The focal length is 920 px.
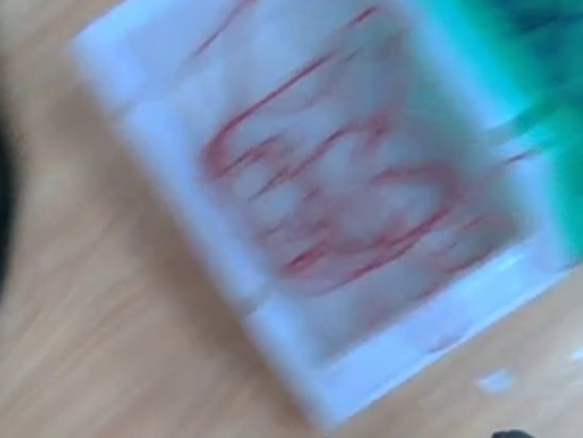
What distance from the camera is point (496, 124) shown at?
347mm

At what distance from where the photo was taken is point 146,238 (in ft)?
1.380

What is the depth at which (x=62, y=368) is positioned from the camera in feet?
1.346

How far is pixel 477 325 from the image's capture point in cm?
37.8

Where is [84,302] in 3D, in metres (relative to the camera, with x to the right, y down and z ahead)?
(-0.096, 0.038, 0.416)

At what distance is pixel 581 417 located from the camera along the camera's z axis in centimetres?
40.2

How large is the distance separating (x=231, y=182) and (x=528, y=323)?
145 millimetres

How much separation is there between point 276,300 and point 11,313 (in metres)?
0.145

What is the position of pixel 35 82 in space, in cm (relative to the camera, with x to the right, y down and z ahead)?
(-12.2, -6.4, 43.5)

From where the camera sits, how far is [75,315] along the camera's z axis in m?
0.415

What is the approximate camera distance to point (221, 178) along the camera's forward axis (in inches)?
16.62

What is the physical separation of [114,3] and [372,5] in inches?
4.89

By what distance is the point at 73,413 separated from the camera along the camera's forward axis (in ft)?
1.333

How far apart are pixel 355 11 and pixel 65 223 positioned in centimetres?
16.1

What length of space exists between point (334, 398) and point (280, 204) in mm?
95

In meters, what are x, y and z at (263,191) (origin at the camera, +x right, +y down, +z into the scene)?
(-0.014, -0.012, 0.419)

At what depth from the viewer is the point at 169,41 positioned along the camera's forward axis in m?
0.390
